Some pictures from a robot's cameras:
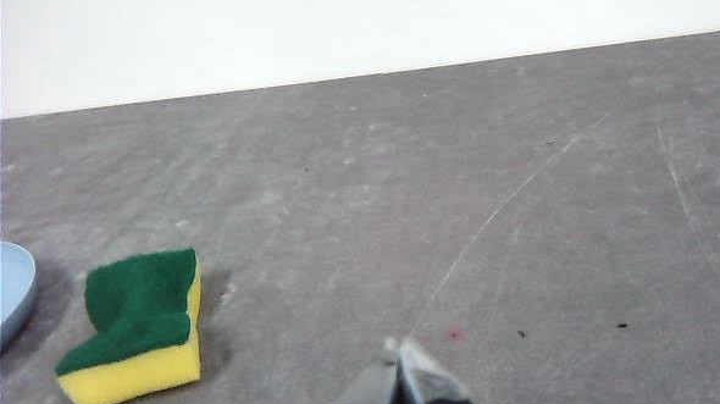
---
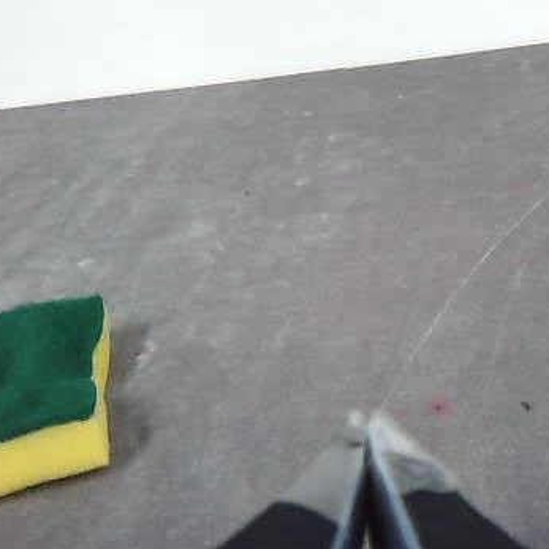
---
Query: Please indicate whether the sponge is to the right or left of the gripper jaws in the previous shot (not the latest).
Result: Left
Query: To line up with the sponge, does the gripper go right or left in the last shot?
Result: Left
